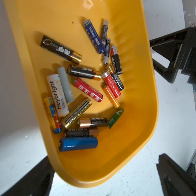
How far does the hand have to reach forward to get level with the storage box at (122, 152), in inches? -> Roughly 1.2 inches.
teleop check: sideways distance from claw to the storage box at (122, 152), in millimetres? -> 18 millimetres to the right.
